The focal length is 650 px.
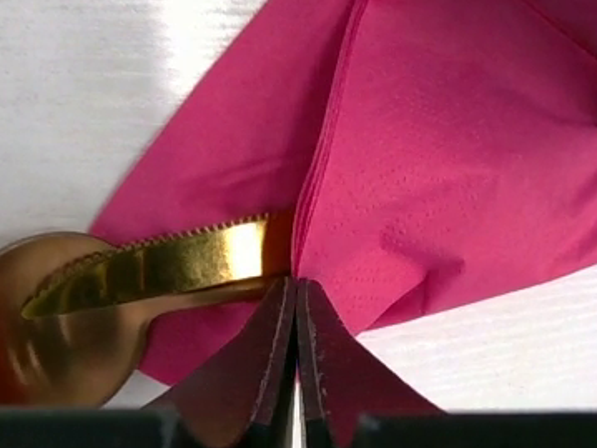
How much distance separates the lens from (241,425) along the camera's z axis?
0.237 ft

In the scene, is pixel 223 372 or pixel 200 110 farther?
pixel 200 110

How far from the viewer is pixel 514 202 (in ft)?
0.629

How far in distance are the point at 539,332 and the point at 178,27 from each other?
14.6 centimetres

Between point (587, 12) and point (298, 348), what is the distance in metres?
0.144

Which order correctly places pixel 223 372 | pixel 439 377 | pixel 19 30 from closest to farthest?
pixel 223 372 → pixel 19 30 → pixel 439 377

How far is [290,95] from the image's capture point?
171mm

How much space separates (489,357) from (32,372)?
13.7cm

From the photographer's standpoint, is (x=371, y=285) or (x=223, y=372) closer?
(x=223, y=372)

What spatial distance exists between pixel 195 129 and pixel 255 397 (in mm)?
99

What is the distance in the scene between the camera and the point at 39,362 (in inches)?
6.02

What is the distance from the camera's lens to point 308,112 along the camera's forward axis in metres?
0.173

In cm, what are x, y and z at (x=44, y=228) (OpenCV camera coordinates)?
(-6.5, 0.1, 16.4)

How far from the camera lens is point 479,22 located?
0.594 ft

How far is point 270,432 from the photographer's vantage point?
7.0 centimetres

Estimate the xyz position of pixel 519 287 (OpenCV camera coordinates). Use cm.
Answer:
(6.7, 1.9, 20.1)

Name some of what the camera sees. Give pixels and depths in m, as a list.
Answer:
- serrated knife blade [165,260]: 0.166 m
- napkin [483,125]: 0.185 m

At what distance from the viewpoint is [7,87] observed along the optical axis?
0.155 metres
